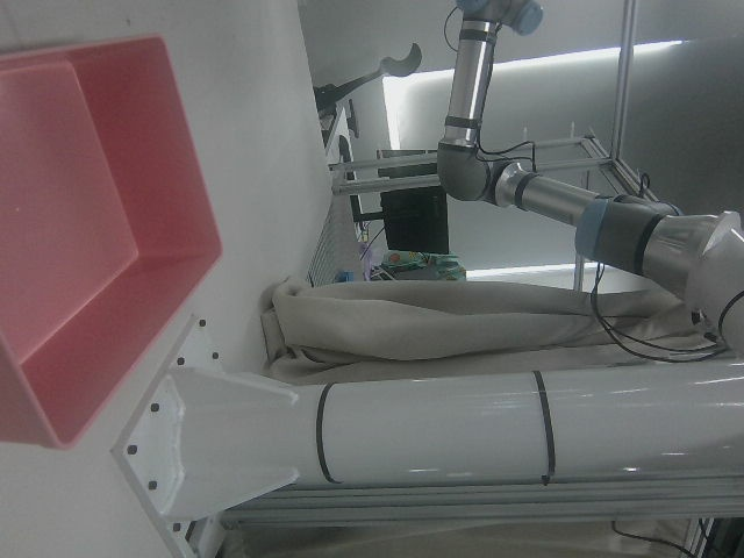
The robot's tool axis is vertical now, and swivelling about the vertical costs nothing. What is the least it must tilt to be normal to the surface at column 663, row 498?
About 86 deg.

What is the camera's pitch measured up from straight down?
About 82 deg.

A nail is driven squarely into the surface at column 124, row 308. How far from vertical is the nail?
About 88 deg.

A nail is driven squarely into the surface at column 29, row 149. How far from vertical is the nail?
About 1 deg.

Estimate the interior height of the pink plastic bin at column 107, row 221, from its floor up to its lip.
About 9.7 cm.

